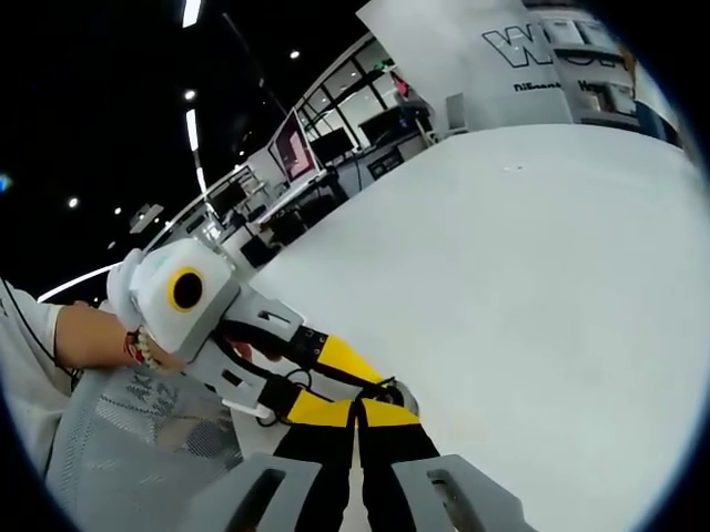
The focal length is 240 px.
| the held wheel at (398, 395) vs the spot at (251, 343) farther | The spot at (251, 343). |
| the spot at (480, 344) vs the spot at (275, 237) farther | The spot at (275, 237). |
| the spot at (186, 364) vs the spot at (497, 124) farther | The spot at (497, 124). |
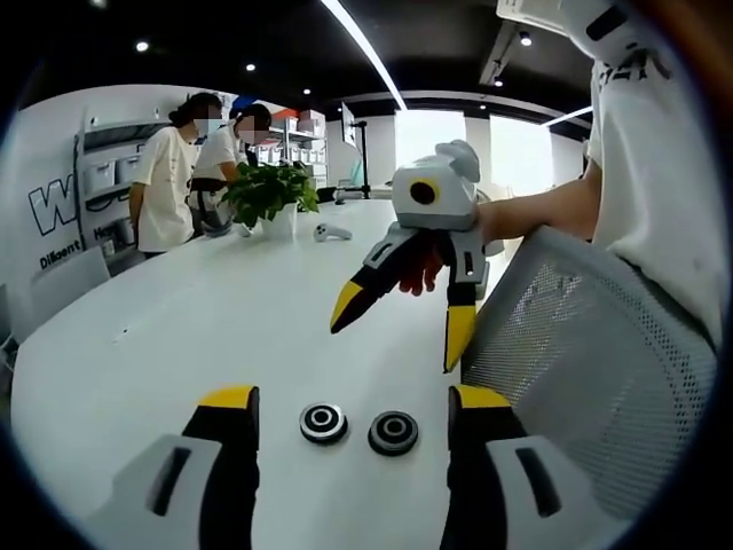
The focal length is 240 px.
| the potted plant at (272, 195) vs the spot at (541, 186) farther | The spot at (541, 186). |
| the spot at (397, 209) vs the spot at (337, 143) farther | The spot at (337, 143). |
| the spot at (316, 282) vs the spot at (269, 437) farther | The spot at (316, 282). |
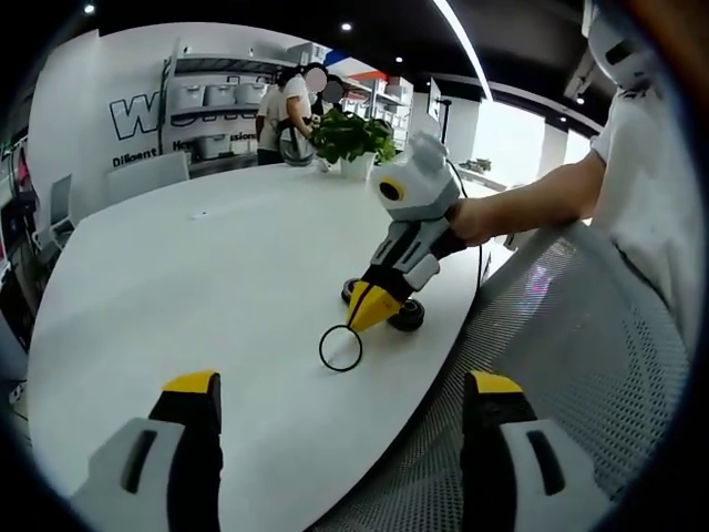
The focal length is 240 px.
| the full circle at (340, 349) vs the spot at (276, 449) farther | The full circle at (340, 349). |
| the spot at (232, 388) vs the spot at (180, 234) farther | The spot at (180, 234). |
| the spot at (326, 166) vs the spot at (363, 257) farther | The spot at (326, 166). |
